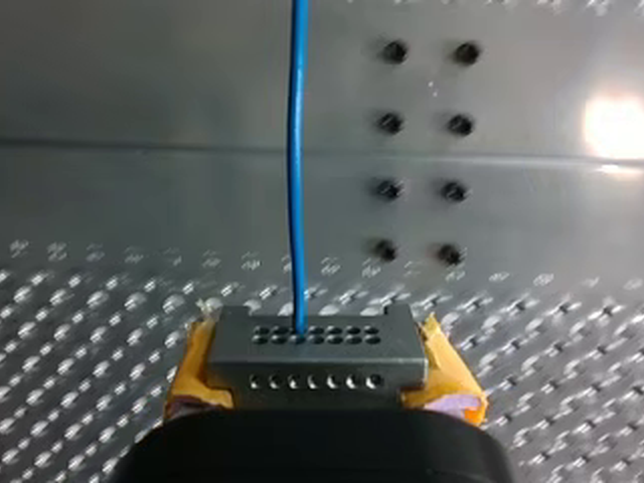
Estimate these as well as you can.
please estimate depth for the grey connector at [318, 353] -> 0.115 metres
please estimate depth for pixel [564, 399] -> 0.301 metres
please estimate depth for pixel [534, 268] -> 0.286 metres
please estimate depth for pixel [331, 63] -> 0.272 metres
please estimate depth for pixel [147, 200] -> 0.295 metres
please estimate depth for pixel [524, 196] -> 0.278 metres
